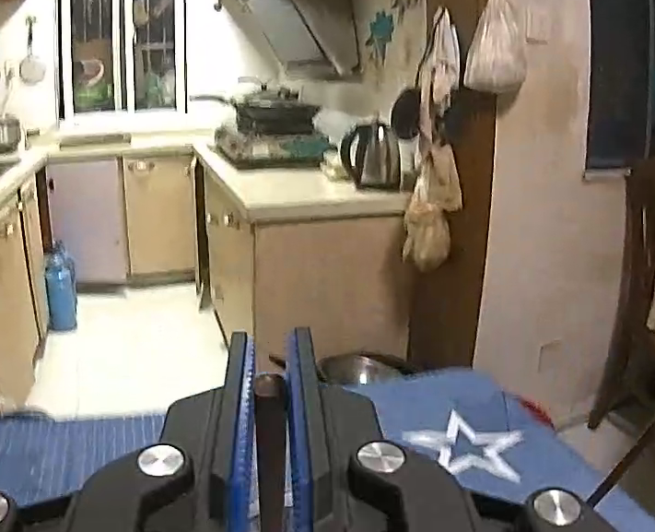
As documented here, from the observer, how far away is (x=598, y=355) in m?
1.816

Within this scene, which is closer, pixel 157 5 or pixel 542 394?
pixel 542 394

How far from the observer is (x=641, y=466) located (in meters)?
1.565

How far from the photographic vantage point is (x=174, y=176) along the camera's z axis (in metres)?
2.789

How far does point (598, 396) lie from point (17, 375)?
2062 mm

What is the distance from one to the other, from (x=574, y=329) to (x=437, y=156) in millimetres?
762

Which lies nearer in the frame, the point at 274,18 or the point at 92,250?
the point at 274,18

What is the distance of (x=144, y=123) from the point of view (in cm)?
315.4

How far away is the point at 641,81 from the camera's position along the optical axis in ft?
5.368

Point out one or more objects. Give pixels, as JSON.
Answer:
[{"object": "chopstick", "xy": [270, 527]}]

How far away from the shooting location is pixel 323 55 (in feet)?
6.736

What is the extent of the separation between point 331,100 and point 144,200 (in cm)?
111.0

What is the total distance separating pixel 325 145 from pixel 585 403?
4.474 ft

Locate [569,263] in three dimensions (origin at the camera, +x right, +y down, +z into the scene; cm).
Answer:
(73.7, 0.3, 161.3)

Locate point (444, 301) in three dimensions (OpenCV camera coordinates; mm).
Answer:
(345, 108, 1649)

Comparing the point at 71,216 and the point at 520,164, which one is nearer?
the point at 520,164

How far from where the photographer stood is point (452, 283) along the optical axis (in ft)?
5.237

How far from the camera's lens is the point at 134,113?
3181 millimetres
